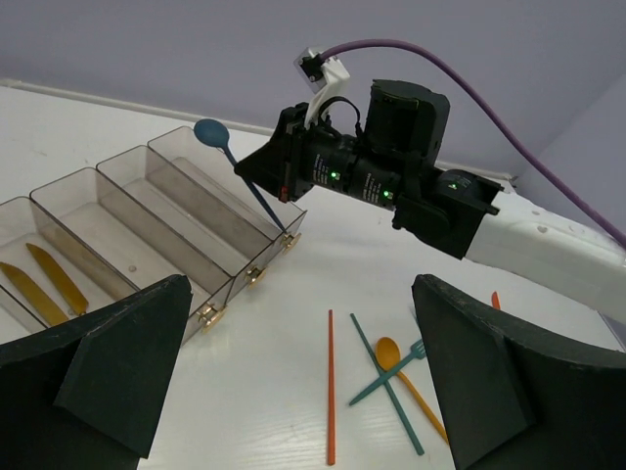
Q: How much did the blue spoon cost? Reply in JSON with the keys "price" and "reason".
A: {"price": null, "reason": "I can't tell what the spoon cost from the photo."}
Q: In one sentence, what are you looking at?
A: I'm looking at a robot arm holding a utensil by a row of bins on a white table, with other colourful utensils lying nearby.
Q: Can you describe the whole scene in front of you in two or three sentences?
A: A white robot arm with a black gripper is holding a blue spoon over a row of see-through bins on a white table. Two yellowish knives lie in the bin on the left, and more coloured utensils and thin sticks are scattered on the table. Two dark fingers, most likely my own gripper's, reach in from the bottom of the view.
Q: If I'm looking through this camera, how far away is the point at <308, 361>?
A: Looks like 46.4 centimetres.
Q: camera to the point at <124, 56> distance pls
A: It's about 59.8 centimetres away.
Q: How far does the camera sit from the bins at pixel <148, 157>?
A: Around 52.0 centimetres.
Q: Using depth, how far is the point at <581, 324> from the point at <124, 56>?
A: approx 92.1 centimetres
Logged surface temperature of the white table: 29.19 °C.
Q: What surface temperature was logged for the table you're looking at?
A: The table's logged surface temperature is 29.19 °C.
